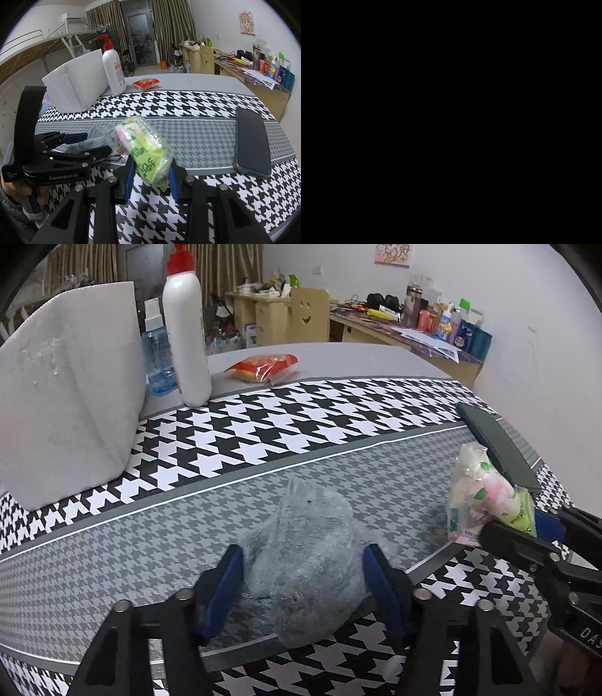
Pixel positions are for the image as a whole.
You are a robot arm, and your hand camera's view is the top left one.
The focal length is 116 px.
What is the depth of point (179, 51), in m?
2.390
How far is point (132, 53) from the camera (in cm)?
322.5
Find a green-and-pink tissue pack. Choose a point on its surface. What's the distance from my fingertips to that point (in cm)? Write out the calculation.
Where the fingertips would meet: pixel (151, 159), depth ≈ 12.9 cm
Green-and-pink tissue pack: pixel (145, 152), depth ≈ 10.1 cm
Ahead = object depth − fingertip depth = 10.1 − 12.9 = -2.8 cm
Right of the fingertips ≈ -0.6 cm
Down from the fingertips ≈ -1.5 cm
Distance = √(ahead² + right² + down²) = √((-2.8)² + (-0.6)² + (-1.5)²) = 3.2 cm
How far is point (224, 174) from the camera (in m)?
0.126
